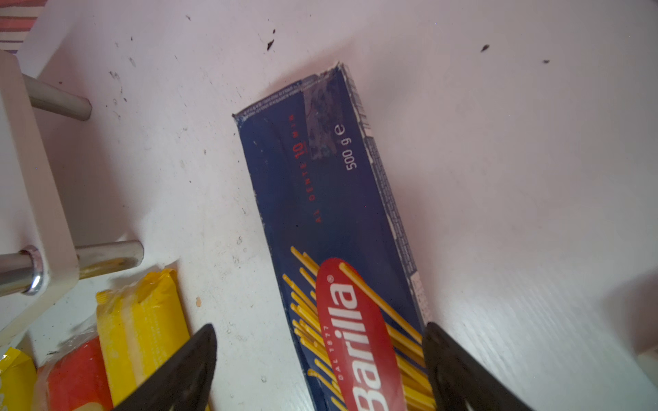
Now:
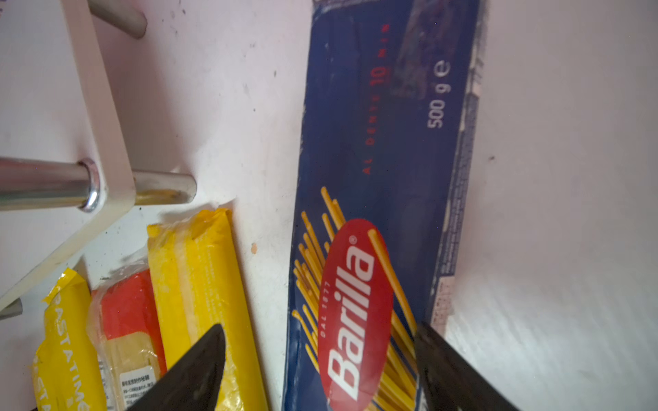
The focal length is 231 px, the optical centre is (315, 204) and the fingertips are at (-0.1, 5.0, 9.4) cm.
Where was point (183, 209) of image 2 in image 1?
[131, 273]
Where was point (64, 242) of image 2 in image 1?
[6, 326]
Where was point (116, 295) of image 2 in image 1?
[64, 368]
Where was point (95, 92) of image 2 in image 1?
[38, 186]
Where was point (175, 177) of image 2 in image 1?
[121, 246]
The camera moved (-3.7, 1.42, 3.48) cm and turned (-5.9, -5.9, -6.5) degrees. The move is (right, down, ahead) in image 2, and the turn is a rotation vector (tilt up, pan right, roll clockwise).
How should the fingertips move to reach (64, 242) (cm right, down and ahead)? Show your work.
Match in image 1: (6, 326)
Lens distortion: small, but non-square pixels can throw off triangulation
Depth ≈ 15.8 cm
Right of the camera ≈ -17.2 cm
Down from the camera ≈ 2.4 cm
Offset = (right, down, depth) - fingertips = (-17.2, 2.4, 15.8) - (-0.1, 5.0, 9.4) = (-17.1, -2.6, 6.4) cm
Between the fingers? no
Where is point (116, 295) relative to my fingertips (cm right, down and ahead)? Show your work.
Match in image 1: (64, 368)
Lens distortion: small
With the camera's turn undone = (64, 368) rotated by (5.9, 5.9, 6.5) degrees = (109, 298)
Shift in x = 109 - 116 = -7 px, too small to triangulate
Depth ≈ 20.5 cm
Right of the camera ≈ -17.7 cm
Down from the camera ≈ 7.6 cm
Offset = (right, down, depth) - fingertips = (-17.7, 7.6, 20.5) - (-0.1, 5.0, 9.4) = (-17.6, 2.6, 11.1) cm
Between the fingers? no
